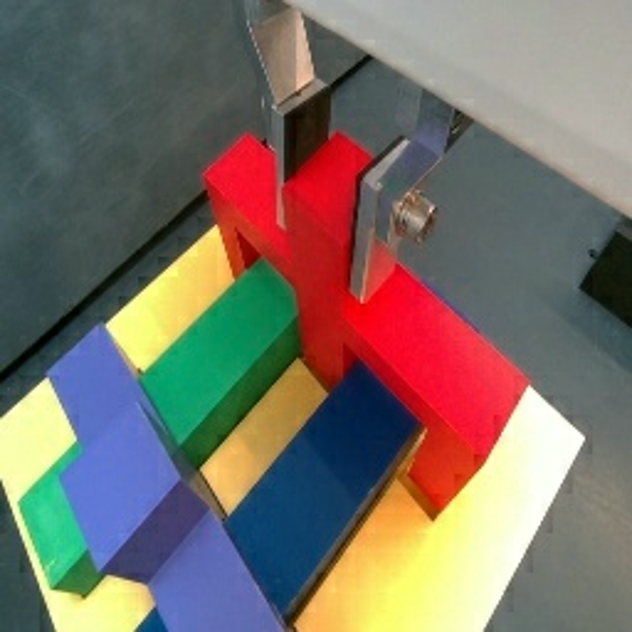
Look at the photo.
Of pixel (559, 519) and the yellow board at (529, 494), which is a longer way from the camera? Between the yellow board at (529, 494) and pixel (559, 519), the one that lies farther from the camera is pixel (559, 519).
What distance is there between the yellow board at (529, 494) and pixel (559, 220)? The distance of the yellow board at (529, 494) from pixel (559, 220) is about 212mm.
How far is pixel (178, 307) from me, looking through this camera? Seen from the camera, pixel (178, 307) lies at a depth of 243mm.
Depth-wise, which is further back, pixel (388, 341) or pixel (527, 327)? Of pixel (388, 341) and pixel (527, 327), the one farther from the camera is pixel (527, 327).
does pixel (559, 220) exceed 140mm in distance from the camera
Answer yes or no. Yes.
